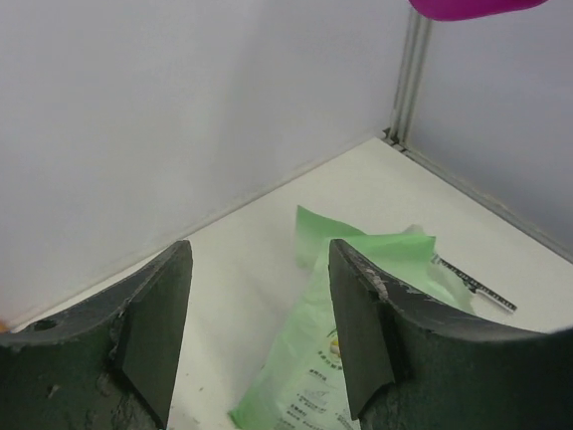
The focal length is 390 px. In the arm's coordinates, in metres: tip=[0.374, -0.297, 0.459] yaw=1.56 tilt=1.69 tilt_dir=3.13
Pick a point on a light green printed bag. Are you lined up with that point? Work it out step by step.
Light green printed bag: at (296, 396)
Spot straight below the gripper: below the picture
Error right in the picture ≈ 0.011 m
Error up in the picture ≈ 0.051 m
Picture right, in the arm's axes = (cos(yaw), sin(yaw)) = (cos(1.56), sin(1.56)) = (0.011, 1.000)
Picture up, in the arm's axes = (-sin(yaw), cos(yaw)) = (-1.000, 0.011)
Move = error right × picture right + error up × picture up = 0.011 × (0.011, 1.000) + 0.051 × (-1.000, 0.011) = (-0.051, 0.012) m
Goal = tip + move = (0.374, -0.297) + (-0.051, 0.012) = (0.323, -0.285) m
Length of the move = √((-0.051)² + 0.012²) = 0.052 m
Lined up (within 0.02 m)? 0.052 ≥ 0.02, so no
